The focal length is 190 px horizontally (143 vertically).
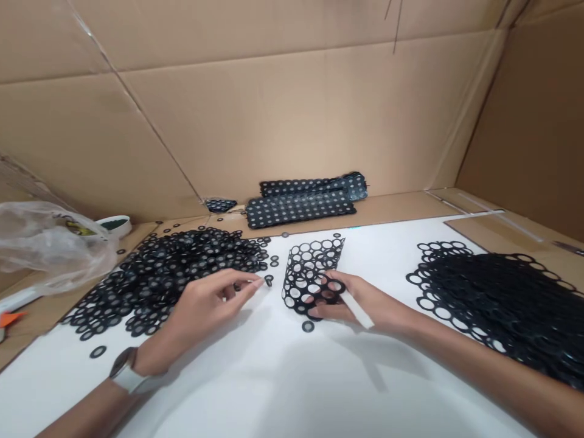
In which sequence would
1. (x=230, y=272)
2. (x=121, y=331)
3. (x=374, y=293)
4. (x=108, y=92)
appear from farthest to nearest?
(x=108, y=92) > (x=121, y=331) > (x=230, y=272) > (x=374, y=293)

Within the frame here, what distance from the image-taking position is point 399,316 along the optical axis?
0.228 m

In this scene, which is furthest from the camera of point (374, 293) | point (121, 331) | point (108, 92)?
point (108, 92)

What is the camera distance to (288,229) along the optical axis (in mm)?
522

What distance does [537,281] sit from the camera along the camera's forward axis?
29.4cm

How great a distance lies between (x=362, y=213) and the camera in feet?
1.785

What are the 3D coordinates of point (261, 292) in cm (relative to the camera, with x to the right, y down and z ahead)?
(-5.6, 18.0, 35.5)

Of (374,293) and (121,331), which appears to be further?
(121,331)

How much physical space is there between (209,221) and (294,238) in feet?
0.965

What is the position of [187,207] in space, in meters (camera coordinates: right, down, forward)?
(-0.329, -0.049, 0.622)

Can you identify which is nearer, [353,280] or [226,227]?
[353,280]

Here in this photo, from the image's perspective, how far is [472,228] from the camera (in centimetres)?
44.3

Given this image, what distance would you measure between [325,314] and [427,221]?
412mm

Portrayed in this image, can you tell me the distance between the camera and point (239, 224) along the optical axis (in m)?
0.579

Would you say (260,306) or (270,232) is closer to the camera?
(260,306)

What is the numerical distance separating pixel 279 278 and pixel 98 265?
0.413m

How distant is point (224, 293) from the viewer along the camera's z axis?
0.316 metres

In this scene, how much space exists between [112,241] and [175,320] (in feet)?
1.309

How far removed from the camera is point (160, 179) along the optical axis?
53.9cm

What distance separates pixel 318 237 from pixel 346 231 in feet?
0.245

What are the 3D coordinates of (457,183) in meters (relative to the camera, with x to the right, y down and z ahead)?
(0.541, -0.154, 0.610)

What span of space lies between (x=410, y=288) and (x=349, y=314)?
15.5 cm

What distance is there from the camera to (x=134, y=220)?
643 millimetres
